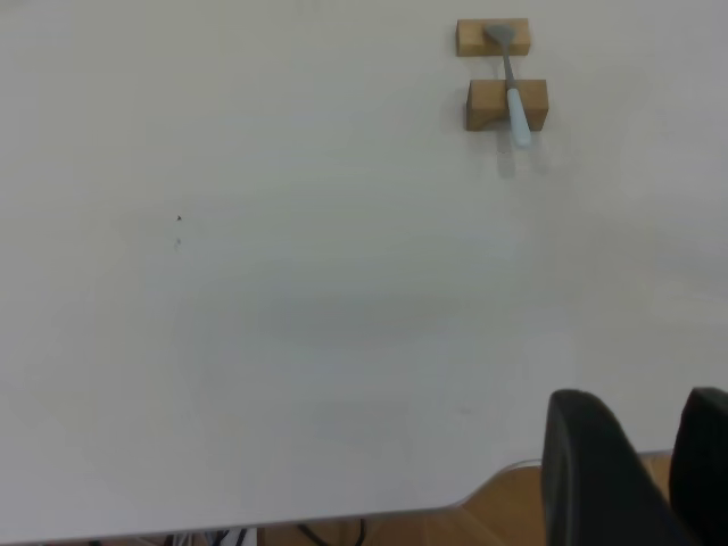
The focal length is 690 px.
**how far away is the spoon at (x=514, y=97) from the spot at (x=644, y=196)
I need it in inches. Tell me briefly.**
About 5.1 inches, straight-line.

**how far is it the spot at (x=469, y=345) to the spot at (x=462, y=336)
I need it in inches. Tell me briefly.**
Just about 0.3 inches.

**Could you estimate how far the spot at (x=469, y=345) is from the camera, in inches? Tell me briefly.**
19.9 inches, roughly.

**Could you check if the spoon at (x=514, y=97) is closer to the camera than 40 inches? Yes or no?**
Yes.

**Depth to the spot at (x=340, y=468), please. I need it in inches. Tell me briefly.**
It's 18.4 inches away.

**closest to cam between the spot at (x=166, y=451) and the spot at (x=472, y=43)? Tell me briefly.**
The spot at (x=166, y=451) is nearer the lens.

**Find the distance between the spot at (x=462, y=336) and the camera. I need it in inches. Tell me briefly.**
That's 20.0 inches.

